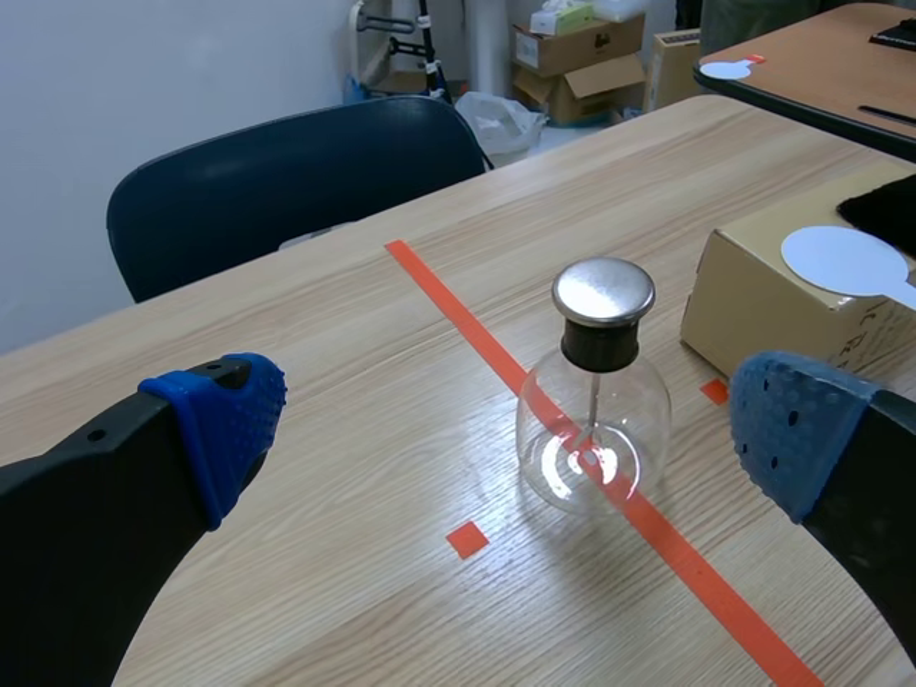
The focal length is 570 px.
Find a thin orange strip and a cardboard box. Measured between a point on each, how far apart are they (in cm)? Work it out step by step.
Thin orange strip: at (730, 608), depth ≈ 30.7 cm
Cardboard box: at (551, 56), depth ≈ 213.2 cm
Gap in the image plane ≈ 129.4 cm
Depth gap = 213.2 − 30.7 = 182.5 cm
Total distance = √(gap in the image plane² + depth gap²) = √(129.4² + 182.5²) = 223.7 cm
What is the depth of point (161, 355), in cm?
48.7
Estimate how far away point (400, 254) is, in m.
0.560
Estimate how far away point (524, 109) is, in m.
2.181
